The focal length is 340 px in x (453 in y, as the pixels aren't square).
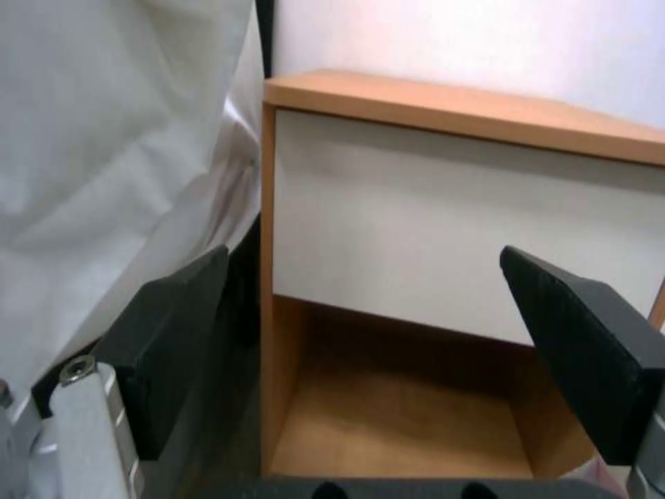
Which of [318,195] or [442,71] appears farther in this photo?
[442,71]

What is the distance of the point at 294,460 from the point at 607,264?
40.2 centimetres

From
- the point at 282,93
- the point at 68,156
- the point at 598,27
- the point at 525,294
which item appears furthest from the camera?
the point at 598,27

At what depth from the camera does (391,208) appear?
1.023 ft

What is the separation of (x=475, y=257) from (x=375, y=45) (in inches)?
14.56

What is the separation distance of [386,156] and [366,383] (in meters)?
0.37

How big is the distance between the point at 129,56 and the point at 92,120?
2.7 cm

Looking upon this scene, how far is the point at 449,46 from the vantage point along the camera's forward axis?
1.817 feet

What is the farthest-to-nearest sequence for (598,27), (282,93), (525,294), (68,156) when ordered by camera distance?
(598,27) → (282,93) → (68,156) → (525,294)

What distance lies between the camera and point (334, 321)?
2.287ft

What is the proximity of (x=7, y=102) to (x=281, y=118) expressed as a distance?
0.21 meters

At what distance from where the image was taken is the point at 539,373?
49.5 cm

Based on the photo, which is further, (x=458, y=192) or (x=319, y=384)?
(x=319, y=384)

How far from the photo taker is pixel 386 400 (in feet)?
1.83

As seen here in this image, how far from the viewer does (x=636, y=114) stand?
0.54 meters

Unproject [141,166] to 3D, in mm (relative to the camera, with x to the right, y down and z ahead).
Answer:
(-94, -29, 163)

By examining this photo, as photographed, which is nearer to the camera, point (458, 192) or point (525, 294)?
point (525, 294)

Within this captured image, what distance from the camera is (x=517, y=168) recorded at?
0.28 meters

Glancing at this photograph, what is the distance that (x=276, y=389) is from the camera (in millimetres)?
430

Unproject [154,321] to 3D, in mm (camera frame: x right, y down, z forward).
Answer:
(-46, 14, 85)

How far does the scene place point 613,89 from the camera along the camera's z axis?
53.8 centimetres

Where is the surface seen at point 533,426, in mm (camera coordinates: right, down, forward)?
(292, 200, 491)

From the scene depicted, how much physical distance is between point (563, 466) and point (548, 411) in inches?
2.21
